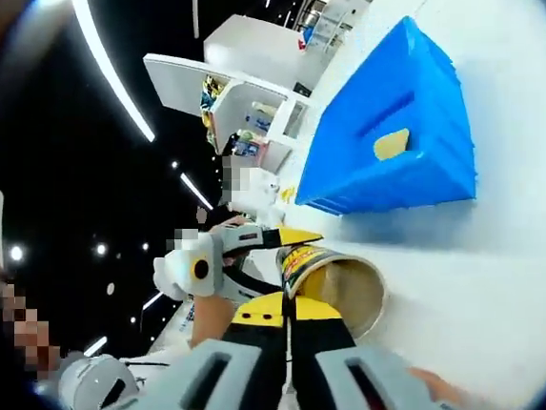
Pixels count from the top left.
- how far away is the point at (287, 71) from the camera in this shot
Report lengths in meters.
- ~2.390 m
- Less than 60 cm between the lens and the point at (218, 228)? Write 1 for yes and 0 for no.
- 1
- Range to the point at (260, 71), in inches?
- ~99.6 in
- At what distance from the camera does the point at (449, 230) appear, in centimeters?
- ~10.3 cm
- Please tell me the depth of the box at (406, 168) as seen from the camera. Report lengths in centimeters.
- ~8.4 cm
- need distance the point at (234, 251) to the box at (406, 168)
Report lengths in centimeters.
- ~21.8 cm
